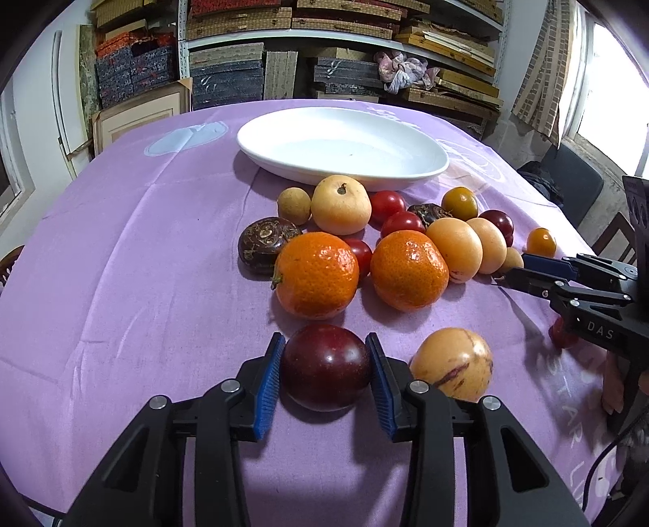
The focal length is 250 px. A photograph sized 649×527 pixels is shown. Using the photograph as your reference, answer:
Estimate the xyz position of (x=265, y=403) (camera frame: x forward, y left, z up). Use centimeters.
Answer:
(7.7, 2.1, -4.4)

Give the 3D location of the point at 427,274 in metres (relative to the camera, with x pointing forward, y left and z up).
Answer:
(0.122, -0.053, 0.001)

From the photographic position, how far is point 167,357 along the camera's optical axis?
115mm

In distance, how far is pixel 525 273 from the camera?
14.3 cm

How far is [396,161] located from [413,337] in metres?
0.236

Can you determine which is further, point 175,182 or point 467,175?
point 467,175

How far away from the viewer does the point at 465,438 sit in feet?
0.206

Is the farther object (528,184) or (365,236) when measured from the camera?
(528,184)

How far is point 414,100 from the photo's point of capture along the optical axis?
3.446 feet

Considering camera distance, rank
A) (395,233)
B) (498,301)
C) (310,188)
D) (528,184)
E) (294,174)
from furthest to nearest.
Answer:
1. (528,184)
2. (310,188)
3. (294,174)
4. (498,301)
5. (395,233)

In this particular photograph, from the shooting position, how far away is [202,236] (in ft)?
0.587

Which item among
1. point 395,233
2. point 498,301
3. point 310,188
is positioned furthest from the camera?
point 310,188

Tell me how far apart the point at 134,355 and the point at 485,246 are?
0.244 meters

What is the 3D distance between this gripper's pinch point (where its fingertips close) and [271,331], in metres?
0.030

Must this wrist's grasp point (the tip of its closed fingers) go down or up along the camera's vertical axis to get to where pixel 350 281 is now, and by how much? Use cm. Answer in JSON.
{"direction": "up", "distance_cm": 3.2}

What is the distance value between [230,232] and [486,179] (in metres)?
0.383

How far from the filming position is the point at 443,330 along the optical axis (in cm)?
11.3

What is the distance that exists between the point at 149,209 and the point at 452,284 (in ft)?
0.931

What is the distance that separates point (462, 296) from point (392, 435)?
0.427ft

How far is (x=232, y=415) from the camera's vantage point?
0.065m

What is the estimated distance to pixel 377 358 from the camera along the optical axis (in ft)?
0.326

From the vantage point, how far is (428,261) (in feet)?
0.408

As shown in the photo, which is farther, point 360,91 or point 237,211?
point 360,91

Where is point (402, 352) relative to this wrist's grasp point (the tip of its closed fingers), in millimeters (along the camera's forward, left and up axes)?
(1, -44, -9)

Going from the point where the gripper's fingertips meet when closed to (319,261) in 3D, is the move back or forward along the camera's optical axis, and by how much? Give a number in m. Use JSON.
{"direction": "back", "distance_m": 0.018}

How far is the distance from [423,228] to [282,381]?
0.135 metres

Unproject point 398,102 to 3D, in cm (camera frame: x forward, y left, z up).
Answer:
(115.4, -42.6, 100.8)
